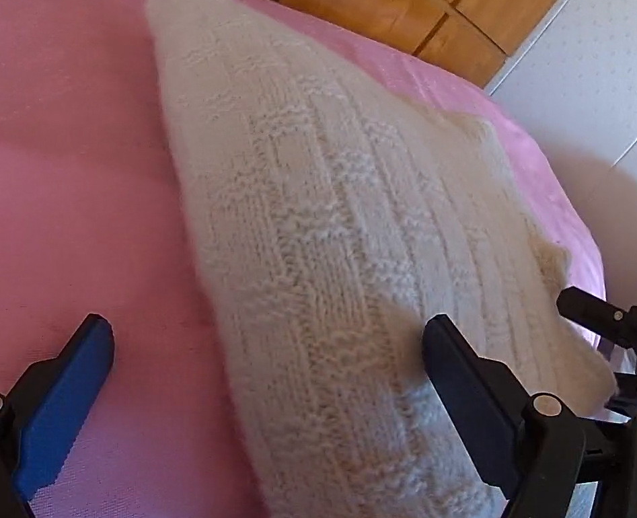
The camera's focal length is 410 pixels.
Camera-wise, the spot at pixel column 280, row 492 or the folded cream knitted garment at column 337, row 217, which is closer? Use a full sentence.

Of the folded cream knitted garment at column 337, row 217 and the spot at pixel column 280, row 492, the one nearer the lens is the spot at pixel column 280, row 492.

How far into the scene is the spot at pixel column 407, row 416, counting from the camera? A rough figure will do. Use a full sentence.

The spot at pixel column 407, row 416 is at a depth of 11 cm.

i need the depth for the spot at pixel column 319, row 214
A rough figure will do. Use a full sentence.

The distance between the lens and the spot at pixel column 319, row 214 is 13 cm.

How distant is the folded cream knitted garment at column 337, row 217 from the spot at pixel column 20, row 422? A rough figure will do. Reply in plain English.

Straight-line distance, the spot at pixel column 20, row 422 to the folded cream knitted garment at column 337, row 217: 11 cm.

